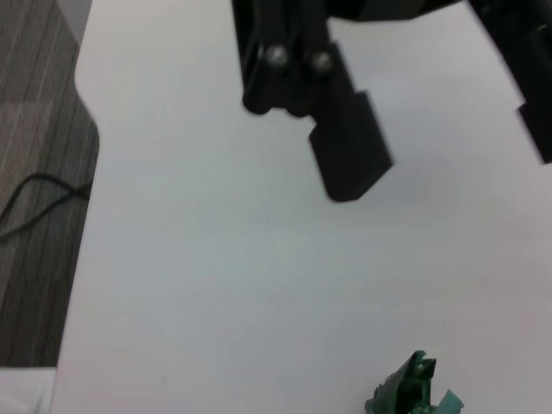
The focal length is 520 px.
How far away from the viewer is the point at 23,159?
1.322m

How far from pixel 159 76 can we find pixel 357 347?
193 mm

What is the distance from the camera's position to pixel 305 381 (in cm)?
21.9

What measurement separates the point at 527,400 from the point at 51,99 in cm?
144.7

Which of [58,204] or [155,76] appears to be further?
[58,204]

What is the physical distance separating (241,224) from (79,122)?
124.2 centimetres

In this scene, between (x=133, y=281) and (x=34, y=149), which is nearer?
(x=133, y=281)

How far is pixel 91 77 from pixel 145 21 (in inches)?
2.07

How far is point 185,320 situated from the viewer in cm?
23.5

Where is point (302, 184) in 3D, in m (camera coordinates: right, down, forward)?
(0.011, -0.012, 0.268)

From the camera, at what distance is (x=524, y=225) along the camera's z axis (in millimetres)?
250

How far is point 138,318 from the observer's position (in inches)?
9.33

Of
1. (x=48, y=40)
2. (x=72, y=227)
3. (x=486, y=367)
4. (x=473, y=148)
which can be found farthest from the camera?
(x=48, y=40)

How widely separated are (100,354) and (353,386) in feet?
0.360

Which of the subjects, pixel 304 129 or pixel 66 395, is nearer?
pixel 66 395

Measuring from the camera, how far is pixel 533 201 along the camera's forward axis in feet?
0.839

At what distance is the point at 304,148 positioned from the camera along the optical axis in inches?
10.97

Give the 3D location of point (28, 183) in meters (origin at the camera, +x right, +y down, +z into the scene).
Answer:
(-0.617, -0.061, 1.286)

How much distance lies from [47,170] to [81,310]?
3.855 ft

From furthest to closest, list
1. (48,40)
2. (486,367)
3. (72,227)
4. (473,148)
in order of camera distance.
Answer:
(48,40)
(72,227)
(473,148)
(486,367)

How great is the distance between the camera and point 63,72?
4.794ft

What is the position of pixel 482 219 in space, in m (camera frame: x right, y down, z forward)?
(0.096, 0.005, 0.252)

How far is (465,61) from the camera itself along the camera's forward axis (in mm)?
304
